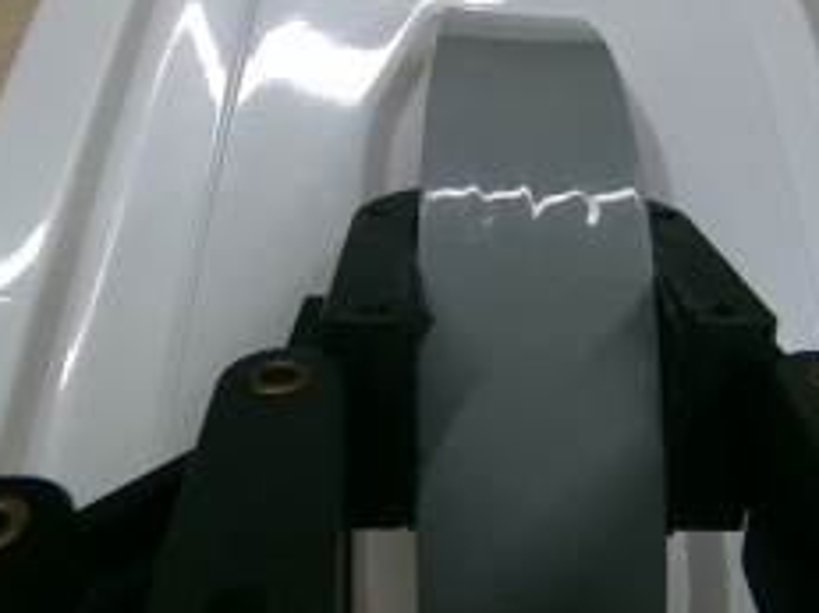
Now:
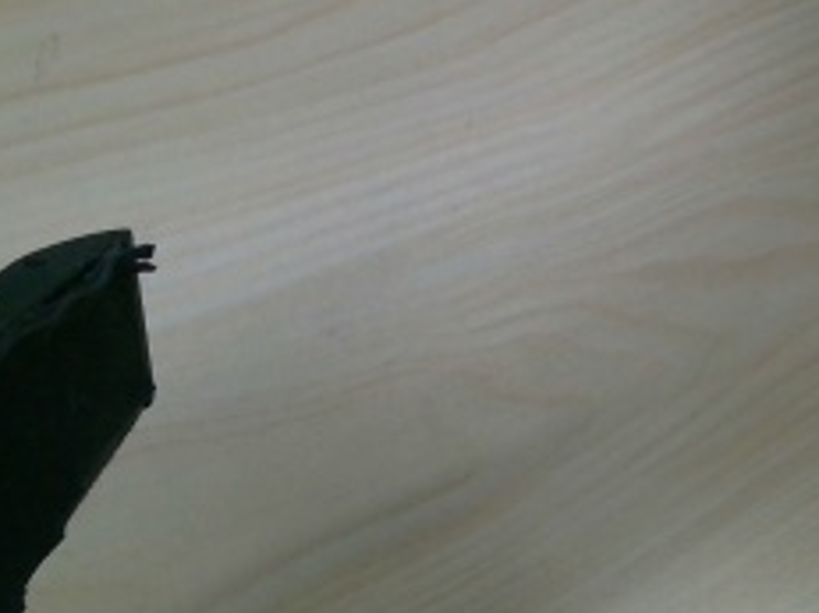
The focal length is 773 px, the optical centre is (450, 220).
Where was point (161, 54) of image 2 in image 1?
out of view
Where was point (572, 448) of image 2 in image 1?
out of view
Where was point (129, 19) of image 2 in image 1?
out of view
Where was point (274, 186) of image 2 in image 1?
out of view
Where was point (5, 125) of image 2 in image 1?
out of view
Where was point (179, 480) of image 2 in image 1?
out of view
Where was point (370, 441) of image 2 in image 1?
out of view
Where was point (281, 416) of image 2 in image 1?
out of view
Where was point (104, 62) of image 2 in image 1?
out of view
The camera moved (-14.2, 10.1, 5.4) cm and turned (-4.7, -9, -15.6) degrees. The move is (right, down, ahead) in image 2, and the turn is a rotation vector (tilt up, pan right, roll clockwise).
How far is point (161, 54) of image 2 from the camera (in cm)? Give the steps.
Match in image 1: out of view, so can't triangulate
Estimated depth ≈ 21.8 cm
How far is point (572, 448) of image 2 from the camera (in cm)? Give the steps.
Match in image 1: out of view, so can't triangulate
Estimated depth ≈ 17.6 cm
